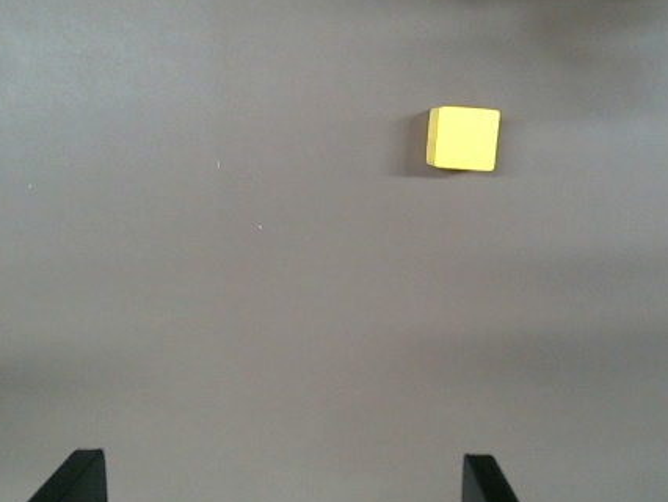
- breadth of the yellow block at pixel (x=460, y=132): 5.6 cm
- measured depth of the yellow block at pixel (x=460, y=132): 49.2 cm
